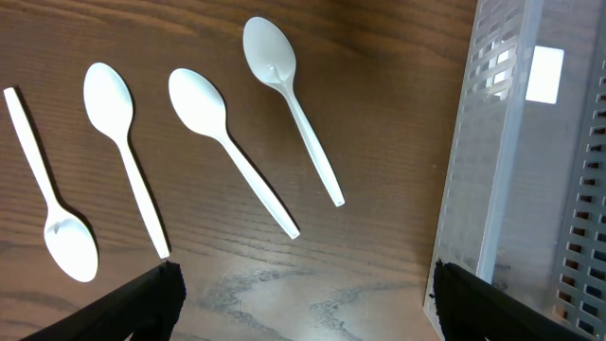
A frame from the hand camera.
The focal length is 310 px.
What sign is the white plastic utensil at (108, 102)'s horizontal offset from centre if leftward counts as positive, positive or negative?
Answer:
positive
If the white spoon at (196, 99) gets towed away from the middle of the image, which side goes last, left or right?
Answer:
right
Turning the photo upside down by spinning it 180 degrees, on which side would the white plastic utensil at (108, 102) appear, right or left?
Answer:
right
